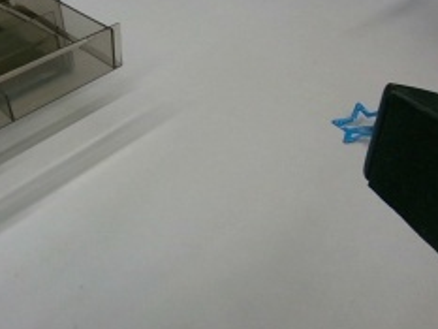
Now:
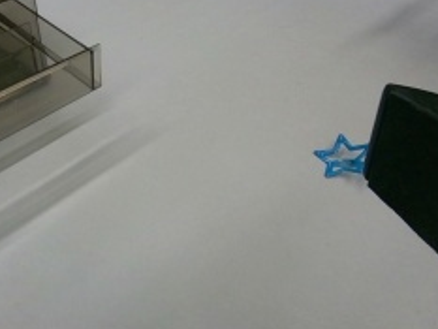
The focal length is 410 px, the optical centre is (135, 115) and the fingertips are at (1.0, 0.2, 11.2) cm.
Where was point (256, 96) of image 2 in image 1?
[273, 74]
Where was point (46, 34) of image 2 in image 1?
[68, 19]
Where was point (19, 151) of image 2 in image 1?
[47, 129]
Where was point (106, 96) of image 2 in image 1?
[128, 79]
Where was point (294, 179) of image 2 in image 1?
[312, 146]
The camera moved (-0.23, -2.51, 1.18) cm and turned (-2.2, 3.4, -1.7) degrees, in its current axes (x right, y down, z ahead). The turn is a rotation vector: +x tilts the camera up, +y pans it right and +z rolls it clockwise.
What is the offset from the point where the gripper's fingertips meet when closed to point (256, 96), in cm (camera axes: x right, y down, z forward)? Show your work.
Same point in image 1: (273, 74)
Lens distortion: small
With the camera's turn undone = (273, 74) rotated by (2.2, -3.4, 1.7) degrees = (248, 63)
Parallax in y = 63 − 96 = -33 px
Pixels from centre = 63 − 115 = -52 px
Depth = (focal length × move down − pixels from centre × move ahead) ÷ parallax = (410 × (-2.51) − (-52) × 1.18) ÷ (-33) = (-1029.1 − (-61.36)) ÷ (-33) = -967.74 ÷ (-33) = 29.3 cm
Right of the camera = (x − centre x) × depth ÷ focal length = (256 − 135) × 29.3 ÷ 410 = 8.6 cm
Down from the camera = (y − centre y) × depth ÷ focal length = (96 − 115) × 29.3 ÷ 410 = -1.4 cm
From the fingertips = (right, down, depth) − fingertips = (8.6, -1.4, 29.3) − (1.0, 0.2, 11.2) = (7.6, -1.6, 18.1) cm
Is that point where the fingertips would close? no
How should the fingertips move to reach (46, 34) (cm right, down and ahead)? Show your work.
Same point in image 1: (68, 19)
Lens distortion: small
With the camera's turn undone = (68, 19) rotated by (2.2, -3.4, 1.7) degrees = (45, -1)
Parallax in y = -1 − 34 = -35 px
Pixels from centre = -1 − 115 = -116 px
Depth = (focal length × move down − pixels from centre × move ahead) ÷ parallax = (410 × (-2.51) − (-116) × 1.18) ÷ (-35) = (-1029.1 − (-136.88)) ÷ (-35) = -892.22 ÷ (-35) = 25.5 cm
Right of the camera = (x − centre x) × depth ÷ focal length = (46 − 135) × 25.5 ÷ 410 = -5.5 cm
Down from the camera = (y − centre y) × depth ÷ focal length = (34 − 115) × 25.5 ÷ 410 = -5.0 cm
From the fingertips = (right, down, depth) − fingertips = (-5.5, -5.0, 25.5) − (1.0, 0.2, 11.2) = (-6.5, -5.2, 14.3) cm
Is that point where the fingertips would close? no
